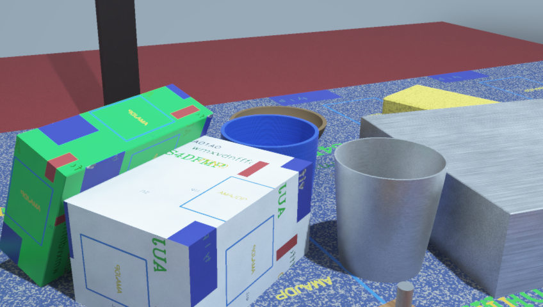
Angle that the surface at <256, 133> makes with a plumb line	2 degrees
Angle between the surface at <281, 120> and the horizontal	89 degrees
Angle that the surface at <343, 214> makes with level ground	84 degrees
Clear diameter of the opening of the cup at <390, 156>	61 mm
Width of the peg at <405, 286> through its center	6 mm
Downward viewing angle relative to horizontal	22 degrees
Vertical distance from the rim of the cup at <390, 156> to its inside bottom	64 mm
